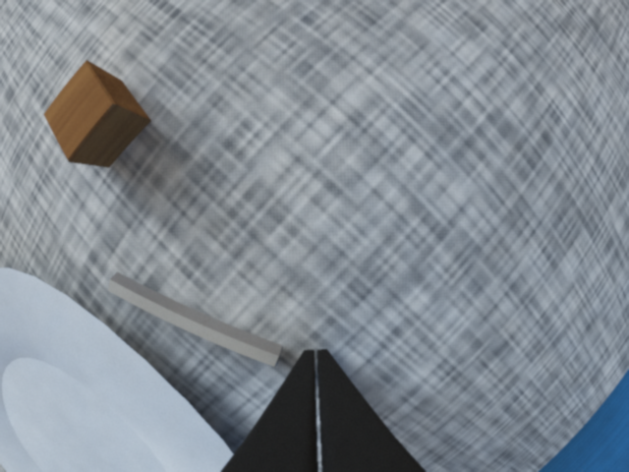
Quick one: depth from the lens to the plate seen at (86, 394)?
0.107 m.
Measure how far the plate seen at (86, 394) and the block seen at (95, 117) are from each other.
0.119 m.
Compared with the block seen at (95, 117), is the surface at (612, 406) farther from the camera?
Yes.
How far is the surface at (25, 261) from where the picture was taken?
0.105 m.
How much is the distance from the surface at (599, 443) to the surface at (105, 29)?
0.488 m.
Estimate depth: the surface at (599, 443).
0.178 m.
